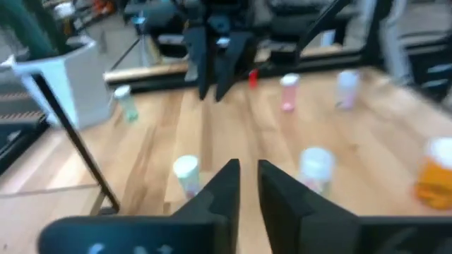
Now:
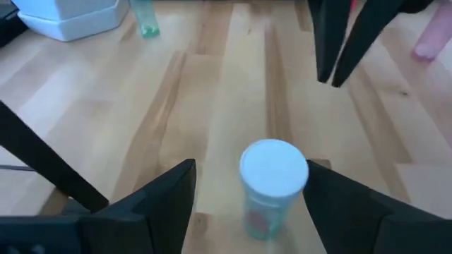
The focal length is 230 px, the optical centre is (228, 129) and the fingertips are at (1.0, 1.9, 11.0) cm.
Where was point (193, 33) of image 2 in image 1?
[159, 114]
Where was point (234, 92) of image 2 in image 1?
[183, 144]
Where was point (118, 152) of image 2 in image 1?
[121, 186]
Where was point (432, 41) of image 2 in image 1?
[291, 101]
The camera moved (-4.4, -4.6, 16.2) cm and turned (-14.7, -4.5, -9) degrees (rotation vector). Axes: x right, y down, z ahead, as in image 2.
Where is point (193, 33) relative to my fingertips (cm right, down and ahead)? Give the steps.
Match in image 1: (159, 114)
Lens distortion: small
With the camera's turn undone = (159, 114) rotated by (14.7, 4.5, 9) degrees = (183, 44)
Parallax in y = 44 - 33 = 11 px
Pixels from centre = 44 - 129 = -85 px
Depth = (focal length × move down - pixels from centre × move ahead) / parallax = (230 × (-4.6) - (-85) × 16.2) / 11 = (-1058 - (-1377)) / 11 = 319 / 11 = 29.0 cm
Right of the camera = (x - centre x) × depth / focal length = (193 - 228) × 29.0 / 230 = -4.4 cm
Down from the camera = (y - centre y) × depth / focal length = (33 - 129) × 29.0 / 230 = -12.1 cm
Offset = (right, down, depth) - fingertips = (-4.4, -12.1, 29.0) - (1.0, 1.9, 11.0) = (-5.4, -14.0, 18.0) cm
Between the fingers? no
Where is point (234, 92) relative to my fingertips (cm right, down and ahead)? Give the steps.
Match in image 1: (183, 144)
Lens distortion: small
With the camera's turn undone = (183, 144) rotated by (14.7, 4.5, 9) degrees = (204, 79)
Parallax in x = 204 - 234 = -30 px
Pixels from centre = 204 - 228 = -24 px
Depth = (focal length × move right - pixels from centre × move ahead) / parallax = (230 × (-4.4) - (-24) × 16.2) / (-30) = (-1012 - (-388.8)) / (-30) = -623.2 / (-30) = 20.8 cm
Right of the camera = (x - centre x) × depth / focal length = (234 - 228) × 20.8 / 230 = 0.5 cm
Down from the camera = (y - centre y) × depth / focal length = (92 - 129) × 20.8 / 230 = -3.3 cm
Offset = (right, down, depth) - fingertips = (0.5, -3.3, 20.8) - (1.0, 1.9, 11.0) = (-0.5, -5.2, 9.8) cm
Between the fingers? no
